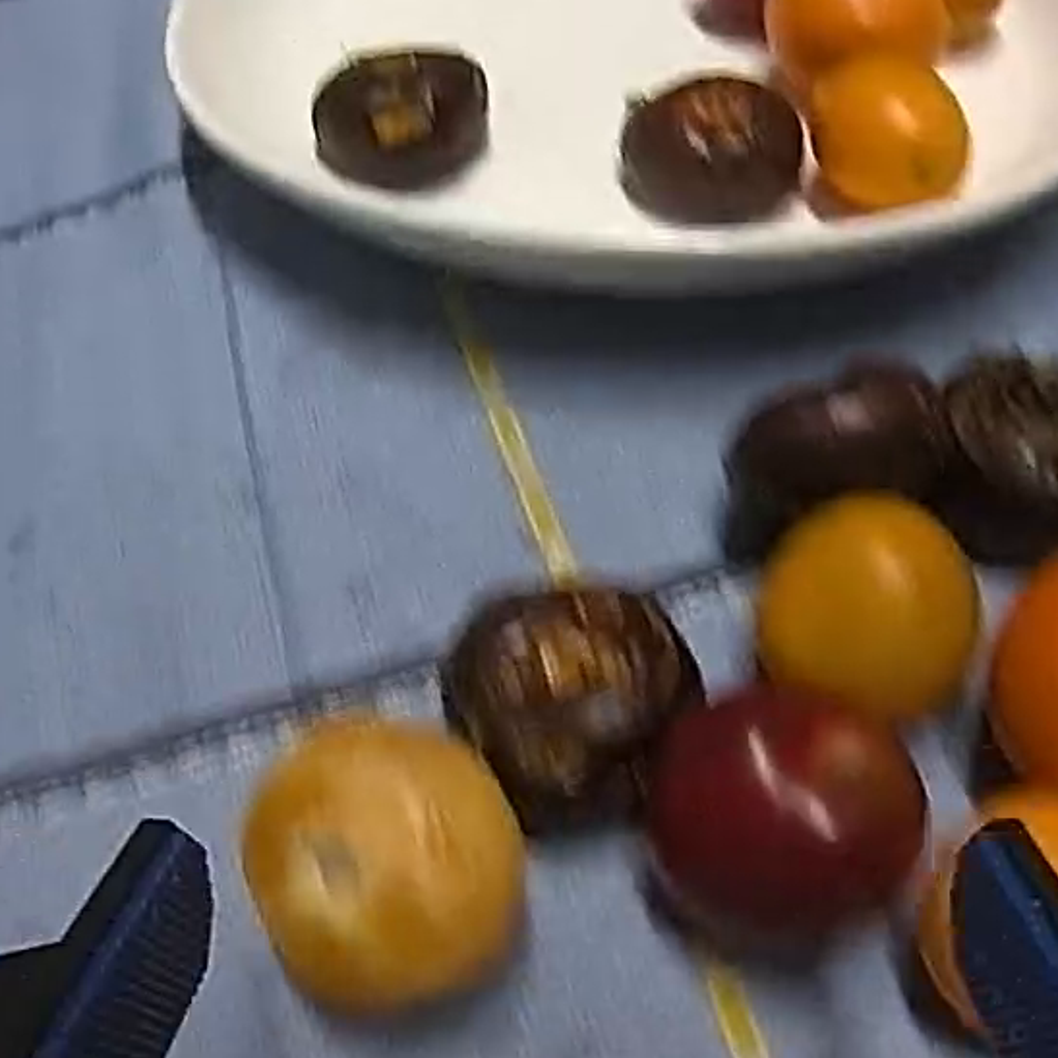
Operator: If the arm must stay on the far side of the pale yellow fruit @ x=383, y=894 from the red apple @ x=784, y=813, which side of the pale yellow fruit @ x=383, y=894 should it be on, left or right?
Robot: Left
Operator: Is it true that the red apple @ x=784, y=813 is anywhere but the right half of the image?
Robot: No
